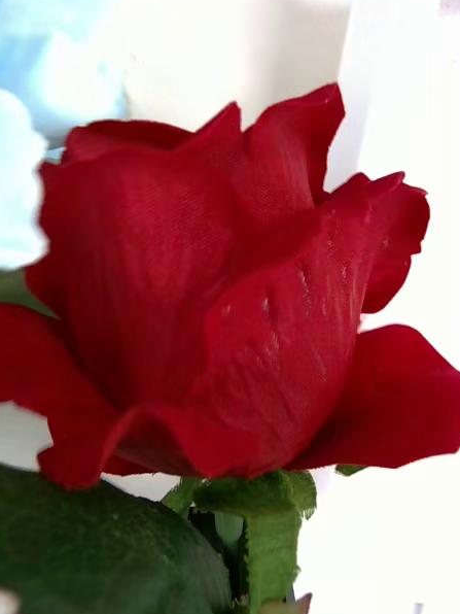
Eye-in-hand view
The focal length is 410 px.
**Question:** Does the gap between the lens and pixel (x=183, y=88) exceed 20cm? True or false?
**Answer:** False

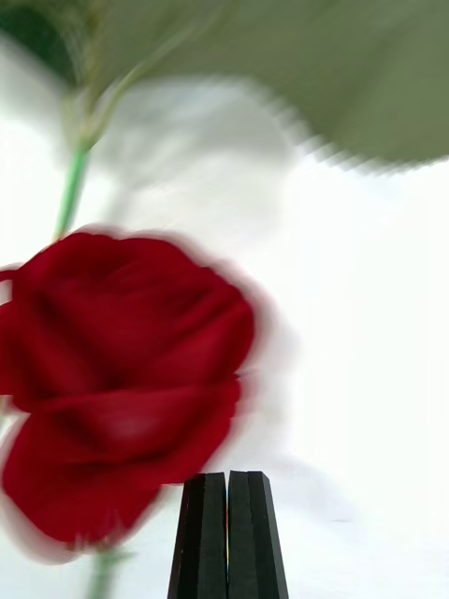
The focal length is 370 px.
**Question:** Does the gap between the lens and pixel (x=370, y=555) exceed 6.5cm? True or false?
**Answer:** True

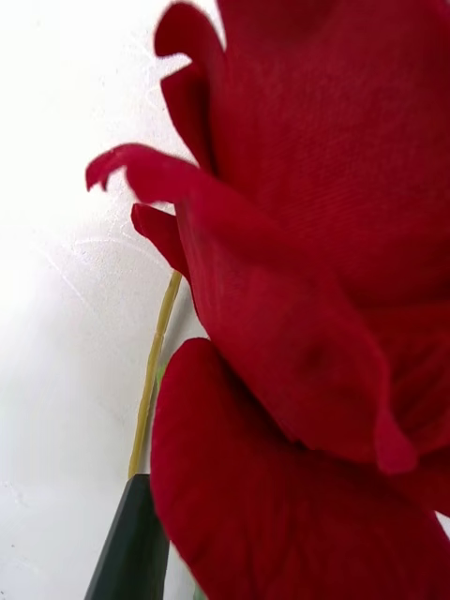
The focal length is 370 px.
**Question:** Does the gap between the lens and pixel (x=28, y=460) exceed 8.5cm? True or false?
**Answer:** True

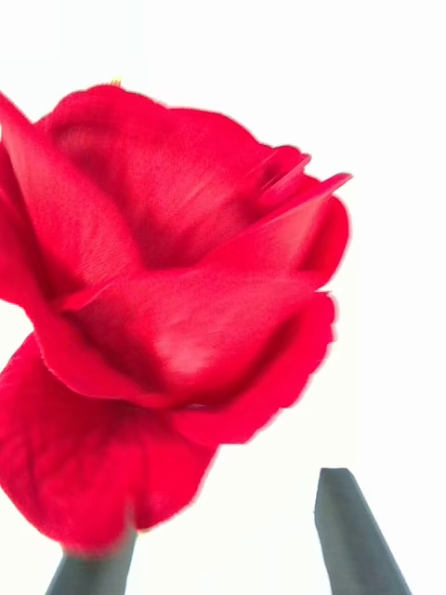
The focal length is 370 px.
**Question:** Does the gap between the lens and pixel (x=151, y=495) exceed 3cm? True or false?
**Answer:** True

